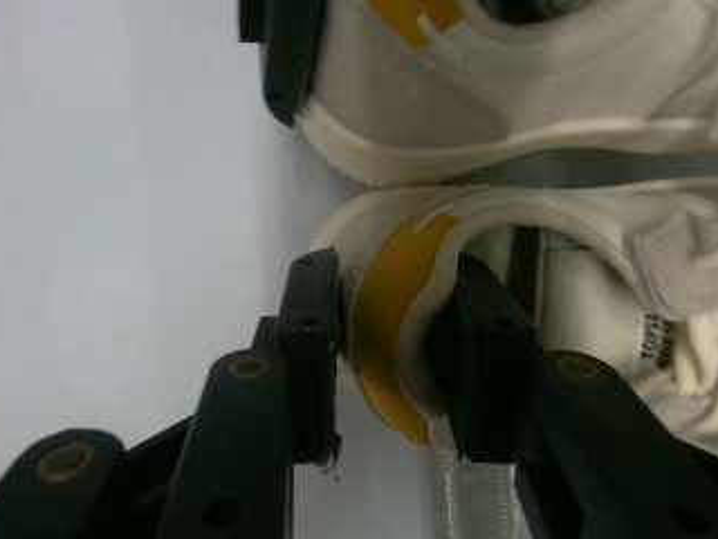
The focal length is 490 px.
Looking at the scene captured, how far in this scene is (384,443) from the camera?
16.6 cm

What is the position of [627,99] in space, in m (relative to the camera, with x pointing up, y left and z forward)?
(0.036, -0.057, 0.105)

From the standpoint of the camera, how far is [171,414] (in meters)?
0.144

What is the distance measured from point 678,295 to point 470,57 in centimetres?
5.7

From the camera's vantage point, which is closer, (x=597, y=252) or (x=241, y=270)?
(x=597, y=252)

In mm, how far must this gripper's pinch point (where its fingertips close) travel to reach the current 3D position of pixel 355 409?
64

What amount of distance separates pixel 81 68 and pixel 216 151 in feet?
0.139

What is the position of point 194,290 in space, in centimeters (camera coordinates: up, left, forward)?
(-0.6, 5.0, 14.4)

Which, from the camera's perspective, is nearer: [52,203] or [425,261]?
[425,261]

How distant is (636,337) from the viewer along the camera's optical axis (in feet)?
0.304

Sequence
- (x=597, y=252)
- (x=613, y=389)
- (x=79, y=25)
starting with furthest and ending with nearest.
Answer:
(x=79, y=25), (x=597, y=252), (x=613, y=389)

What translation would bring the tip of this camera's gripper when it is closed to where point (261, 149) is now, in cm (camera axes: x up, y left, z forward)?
(4.3, 3.3, 3.6)

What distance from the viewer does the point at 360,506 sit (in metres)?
0.164

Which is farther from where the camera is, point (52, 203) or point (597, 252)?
point (52, 203)

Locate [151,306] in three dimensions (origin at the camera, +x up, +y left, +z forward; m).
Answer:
(-0.011, 0.061, 0.141)

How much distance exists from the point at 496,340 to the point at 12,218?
0.130m

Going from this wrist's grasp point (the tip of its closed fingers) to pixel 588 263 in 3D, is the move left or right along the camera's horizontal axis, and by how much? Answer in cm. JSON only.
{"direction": "right", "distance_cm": 3.8}

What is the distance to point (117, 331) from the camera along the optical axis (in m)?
0.138

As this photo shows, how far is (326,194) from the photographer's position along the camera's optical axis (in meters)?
0.156

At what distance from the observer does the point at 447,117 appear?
0.102m

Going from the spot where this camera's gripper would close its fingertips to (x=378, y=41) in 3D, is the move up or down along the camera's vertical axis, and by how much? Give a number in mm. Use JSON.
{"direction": "up", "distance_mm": 49}

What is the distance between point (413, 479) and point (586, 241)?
0.116 m

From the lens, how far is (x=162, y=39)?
0.138 metres

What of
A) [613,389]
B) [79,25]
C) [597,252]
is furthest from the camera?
[79,25]

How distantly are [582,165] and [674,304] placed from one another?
10.8cm

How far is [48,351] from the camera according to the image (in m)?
0.133

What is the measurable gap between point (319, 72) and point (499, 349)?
0.225ft
